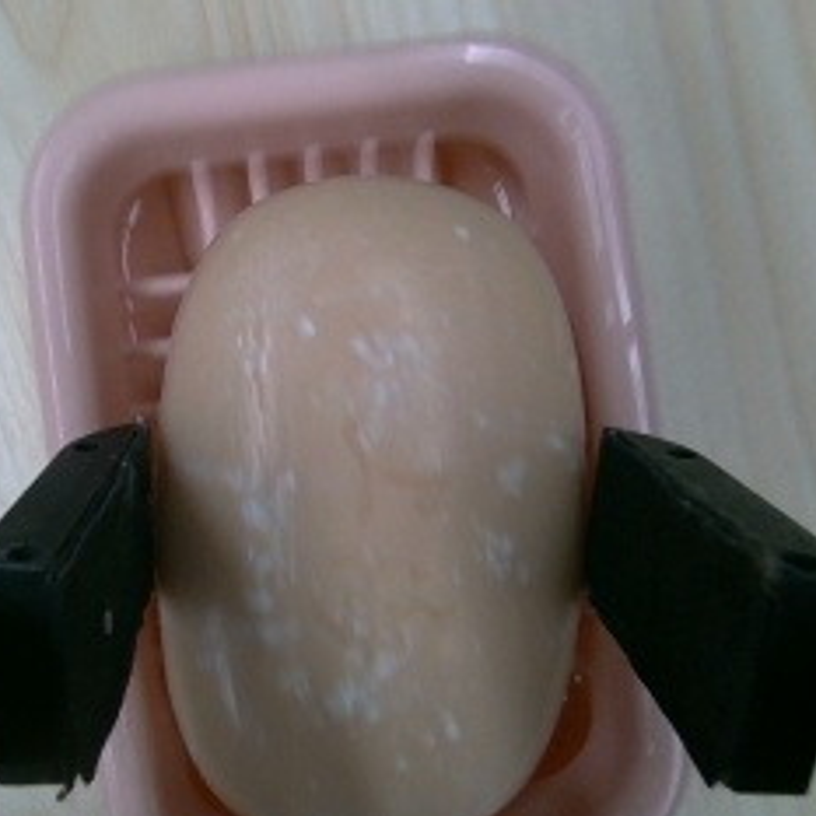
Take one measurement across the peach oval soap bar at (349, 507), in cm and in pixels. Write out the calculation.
Physical span ≈ 4.7 cm
Edge pixels: (159, 507), (579, 507)
Apparent span = 579 - 159 = 420 px
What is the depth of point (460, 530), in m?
0.08
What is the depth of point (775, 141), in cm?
14.1
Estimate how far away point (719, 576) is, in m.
0.07
